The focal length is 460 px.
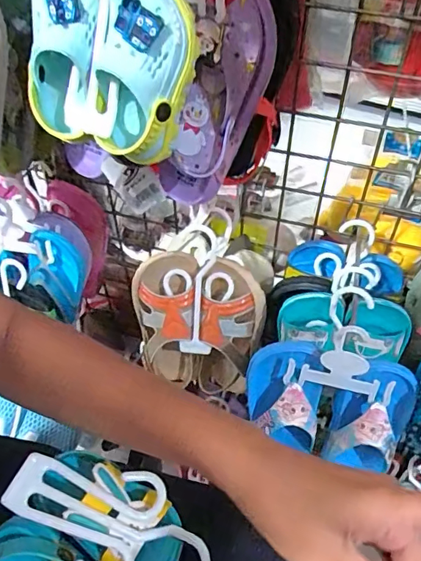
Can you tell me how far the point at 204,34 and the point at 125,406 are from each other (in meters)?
0.281

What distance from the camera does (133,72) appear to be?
1.107 ft

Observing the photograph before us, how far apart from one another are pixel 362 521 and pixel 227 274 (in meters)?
0.387

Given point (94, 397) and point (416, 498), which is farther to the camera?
point (94, 397)

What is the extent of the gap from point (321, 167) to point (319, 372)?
326 mm

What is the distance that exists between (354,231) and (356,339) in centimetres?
16.3

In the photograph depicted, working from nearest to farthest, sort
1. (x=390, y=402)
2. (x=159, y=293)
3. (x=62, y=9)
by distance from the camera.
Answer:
(x=62, y=9)
(x=390, y=402)
(x=159, y=293)

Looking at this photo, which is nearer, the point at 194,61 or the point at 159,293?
the point at 194,61

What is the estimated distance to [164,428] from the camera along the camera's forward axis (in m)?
0.273

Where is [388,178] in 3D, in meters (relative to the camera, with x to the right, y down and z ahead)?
(0.227, -0.128, 0.588)

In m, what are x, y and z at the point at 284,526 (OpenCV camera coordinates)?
(0.037, 0.122, 0.216)

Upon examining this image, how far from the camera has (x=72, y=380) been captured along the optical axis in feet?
1.013

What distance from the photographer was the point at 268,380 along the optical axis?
0.500 metres

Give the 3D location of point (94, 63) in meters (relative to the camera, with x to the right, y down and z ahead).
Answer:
(-0.079, -0.148, 0.340)

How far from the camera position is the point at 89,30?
346 mm

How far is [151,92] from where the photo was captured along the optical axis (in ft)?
1.133

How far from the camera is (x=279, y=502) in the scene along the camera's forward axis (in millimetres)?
222

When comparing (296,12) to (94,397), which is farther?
(296,12)

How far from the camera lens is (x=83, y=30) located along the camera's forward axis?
347mm

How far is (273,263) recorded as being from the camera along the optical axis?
2.158ft

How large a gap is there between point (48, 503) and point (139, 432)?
0.332ft

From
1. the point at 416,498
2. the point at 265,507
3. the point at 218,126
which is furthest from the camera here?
the point at 218,126
